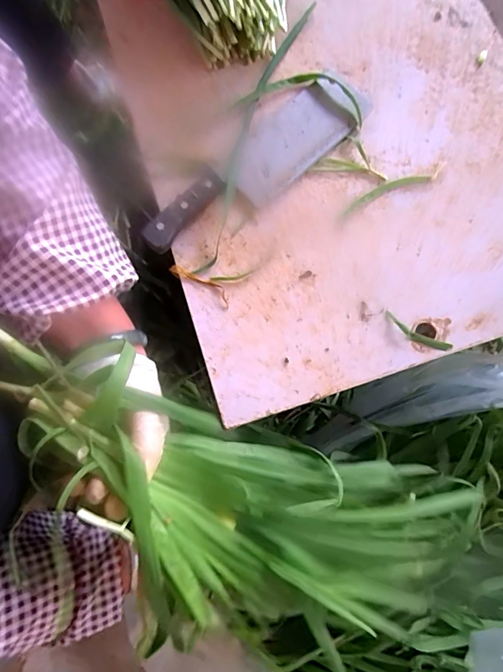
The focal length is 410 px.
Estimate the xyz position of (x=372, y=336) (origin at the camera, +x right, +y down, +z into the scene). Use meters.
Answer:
(0.112, -0.002, 0.380)

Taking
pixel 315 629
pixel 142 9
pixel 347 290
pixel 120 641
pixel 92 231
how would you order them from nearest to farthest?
1. pixel 315 629
2. pixel 92 231
3. pixel 347 290
4. pixel 142 9
5. pixel 120 641

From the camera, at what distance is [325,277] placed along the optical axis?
0.391m

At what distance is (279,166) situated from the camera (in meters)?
0.403

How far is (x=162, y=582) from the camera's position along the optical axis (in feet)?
0.930

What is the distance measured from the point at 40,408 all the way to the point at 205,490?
0.135 meters

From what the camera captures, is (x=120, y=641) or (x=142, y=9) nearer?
(x=142, y=9)

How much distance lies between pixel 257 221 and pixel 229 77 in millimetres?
172

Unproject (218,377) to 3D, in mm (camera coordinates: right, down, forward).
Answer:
(-31, 36, 383)

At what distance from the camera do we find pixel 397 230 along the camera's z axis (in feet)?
1.295

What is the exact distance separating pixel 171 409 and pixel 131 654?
0.548 meters

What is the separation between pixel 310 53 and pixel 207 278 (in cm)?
27.2

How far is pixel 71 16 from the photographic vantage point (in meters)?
0.787

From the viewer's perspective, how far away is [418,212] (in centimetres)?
39.7

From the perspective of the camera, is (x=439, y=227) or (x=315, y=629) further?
(x=439, y=227)

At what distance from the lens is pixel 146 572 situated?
11.30 inches

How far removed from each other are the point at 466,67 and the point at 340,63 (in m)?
0.132

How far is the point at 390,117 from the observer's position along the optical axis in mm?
409

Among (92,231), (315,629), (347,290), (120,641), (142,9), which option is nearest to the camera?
(315,629)

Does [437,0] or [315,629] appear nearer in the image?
[315,629]

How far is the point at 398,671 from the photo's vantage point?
16.86 inches

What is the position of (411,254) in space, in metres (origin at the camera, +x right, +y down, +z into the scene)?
(0.155, -0.082, 0.390)

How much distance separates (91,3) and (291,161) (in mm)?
701
